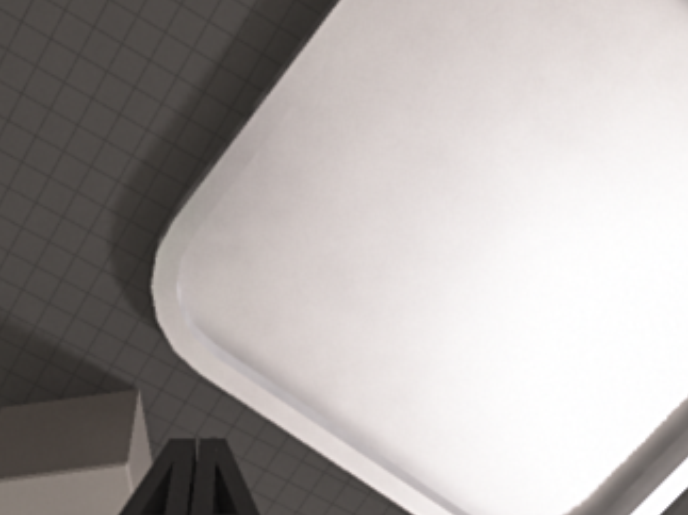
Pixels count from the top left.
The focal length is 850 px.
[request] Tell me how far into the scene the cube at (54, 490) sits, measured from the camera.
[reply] Approximately 23 centimetres
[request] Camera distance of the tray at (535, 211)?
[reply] Approximately 28 centimetres
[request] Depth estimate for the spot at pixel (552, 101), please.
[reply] Approximately 27 centimetres
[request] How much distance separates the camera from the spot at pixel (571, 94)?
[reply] Approximately 27 centimetres
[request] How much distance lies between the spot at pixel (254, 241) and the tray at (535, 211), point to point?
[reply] Approximately 9 centimetres
